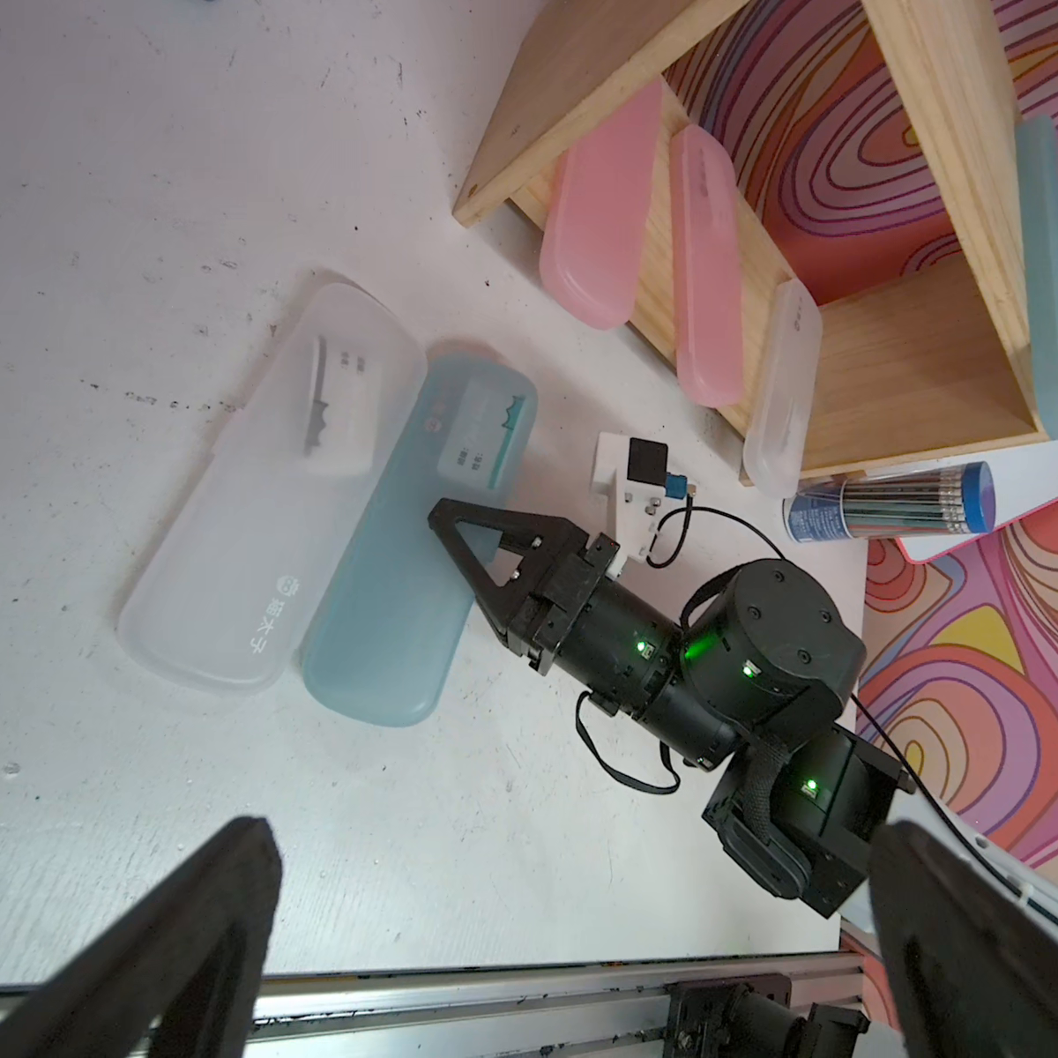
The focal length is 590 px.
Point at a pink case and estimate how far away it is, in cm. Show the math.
Pixel: (700, 163)
Endpoints: (702, 128), (711, 407)
Size in the image = √((711 − 702)² + (407 − 128)²) = 279 px
Real size ≈ 22.2 cm
Distance from the camera = focal length × real size / size in the image = 590 × 22.2 / 279 = 46.9 cm
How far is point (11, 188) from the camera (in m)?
0.257
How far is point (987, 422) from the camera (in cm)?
48.5
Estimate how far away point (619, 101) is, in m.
0.311
